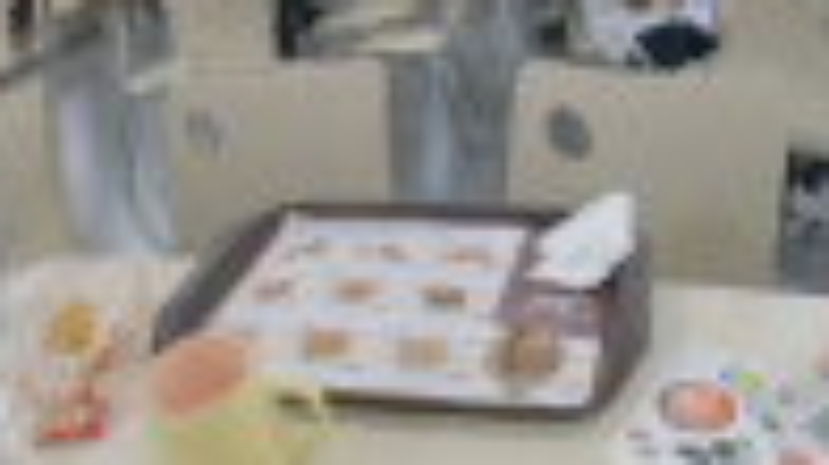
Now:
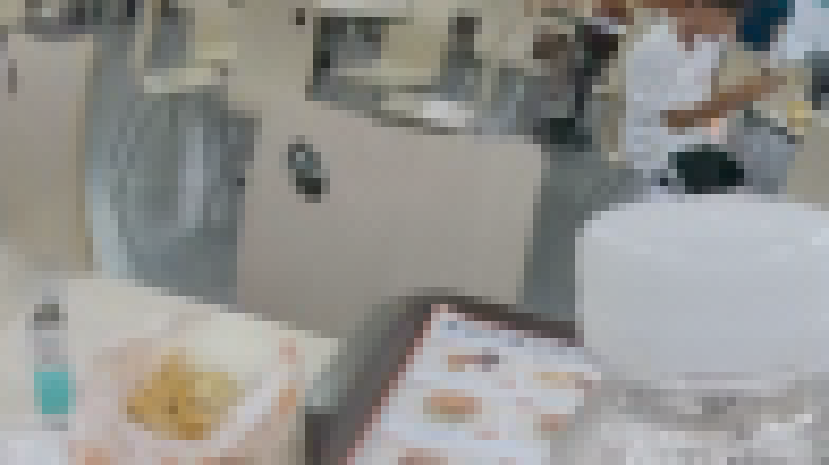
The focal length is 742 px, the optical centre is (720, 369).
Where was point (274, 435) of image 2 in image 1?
[140, 338]
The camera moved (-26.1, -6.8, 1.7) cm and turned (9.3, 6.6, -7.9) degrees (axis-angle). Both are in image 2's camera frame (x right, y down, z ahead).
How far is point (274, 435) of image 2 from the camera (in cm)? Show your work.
Same point in image 1: (140, 338)
Lens distortion: too large to triangulate
Depth by eye: about 42.5 cm
